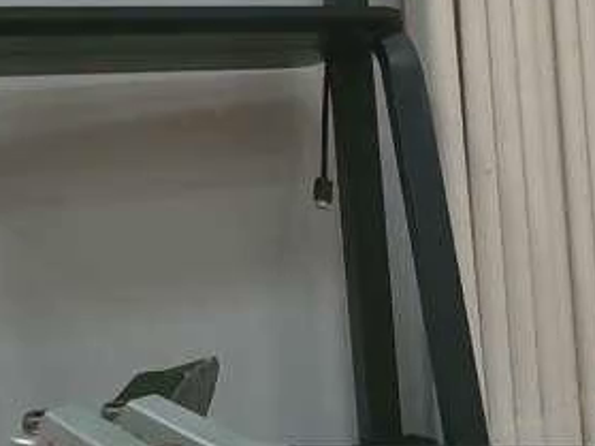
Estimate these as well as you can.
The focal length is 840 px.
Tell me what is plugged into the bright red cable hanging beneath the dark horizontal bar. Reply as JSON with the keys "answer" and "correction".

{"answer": null, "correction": "The hanging cable is black, not bright red, and its end dangles loose without being plugged into anything."}

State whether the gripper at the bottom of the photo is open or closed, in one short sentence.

I can't tell for sure, because only part of the gripper is in view.

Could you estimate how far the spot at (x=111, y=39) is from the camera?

0.722m

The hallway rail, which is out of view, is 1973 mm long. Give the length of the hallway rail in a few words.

1973 mm long

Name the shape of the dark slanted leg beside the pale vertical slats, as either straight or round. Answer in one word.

Straight

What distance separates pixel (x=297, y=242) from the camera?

1.050m

